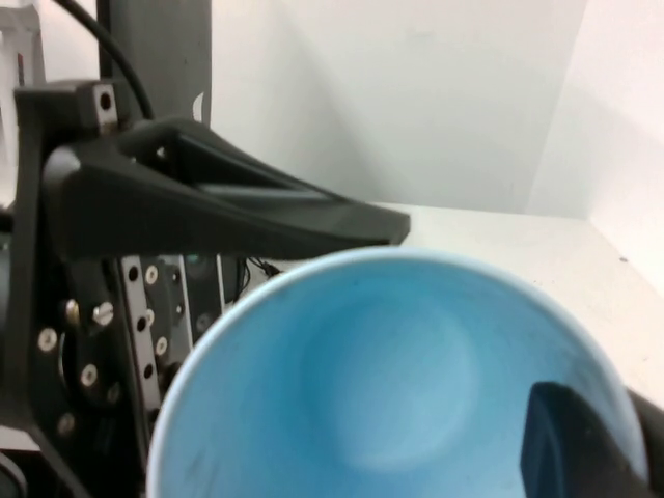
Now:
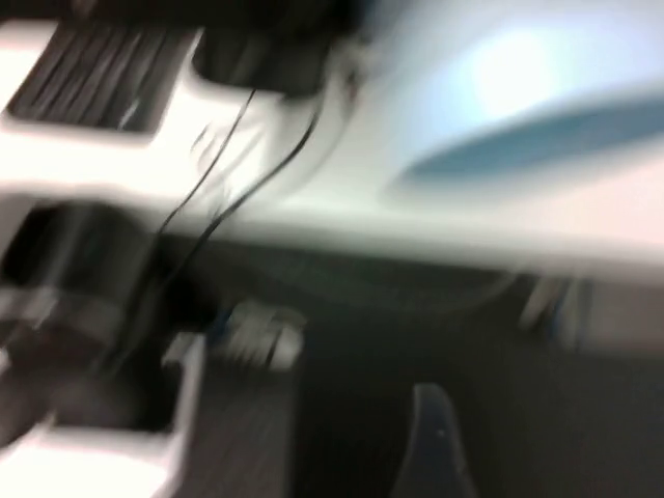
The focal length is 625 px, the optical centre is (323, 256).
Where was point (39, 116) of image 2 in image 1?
out of view
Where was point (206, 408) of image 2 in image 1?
out of view
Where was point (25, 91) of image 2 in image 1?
out of view
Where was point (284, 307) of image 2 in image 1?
out of view
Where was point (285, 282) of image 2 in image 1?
out of view
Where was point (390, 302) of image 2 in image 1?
out of view
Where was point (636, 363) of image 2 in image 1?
out of view
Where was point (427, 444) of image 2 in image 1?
on the gripper
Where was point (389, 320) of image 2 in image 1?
out of view
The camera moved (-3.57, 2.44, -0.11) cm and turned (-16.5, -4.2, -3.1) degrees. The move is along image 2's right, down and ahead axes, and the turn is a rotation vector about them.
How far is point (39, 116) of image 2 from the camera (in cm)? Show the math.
Same point in image 1: out of view, so can't triangulate
Depth ≈ 48.0 cm
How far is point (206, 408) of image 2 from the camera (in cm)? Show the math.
Same point in image 1: out of view, so can't triangulate
Depth ≈ 42.4 cm
